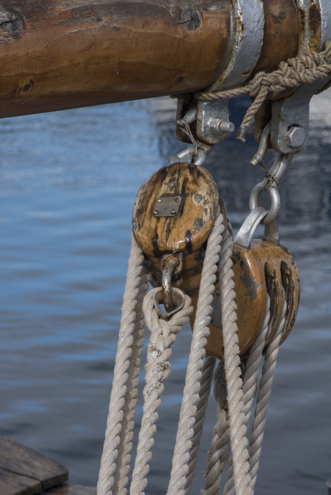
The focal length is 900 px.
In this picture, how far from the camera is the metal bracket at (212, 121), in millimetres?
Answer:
1596mm
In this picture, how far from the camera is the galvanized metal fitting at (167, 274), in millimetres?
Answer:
1489mm
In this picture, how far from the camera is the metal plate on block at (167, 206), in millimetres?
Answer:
1524mm
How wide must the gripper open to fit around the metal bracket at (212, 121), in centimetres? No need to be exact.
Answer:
6cm
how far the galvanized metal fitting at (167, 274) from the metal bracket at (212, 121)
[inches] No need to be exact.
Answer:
12in
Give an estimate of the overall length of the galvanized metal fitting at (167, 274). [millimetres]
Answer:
94mm
